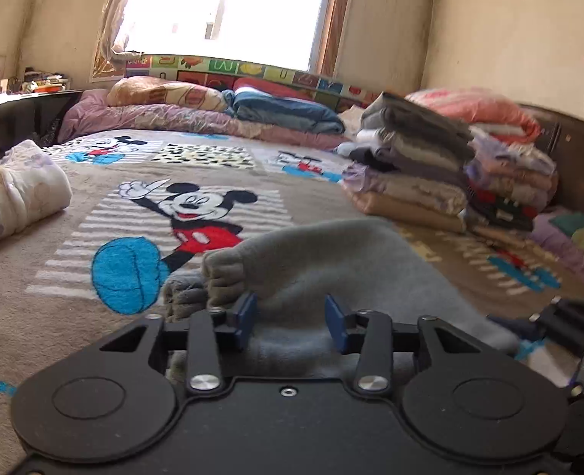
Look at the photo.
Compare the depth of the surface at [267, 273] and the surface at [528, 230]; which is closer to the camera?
surface at [267, 273]

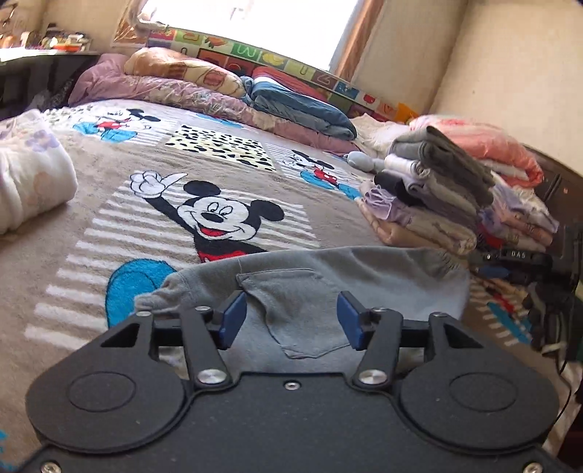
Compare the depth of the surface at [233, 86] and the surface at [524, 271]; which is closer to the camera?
surface at [524, 271]

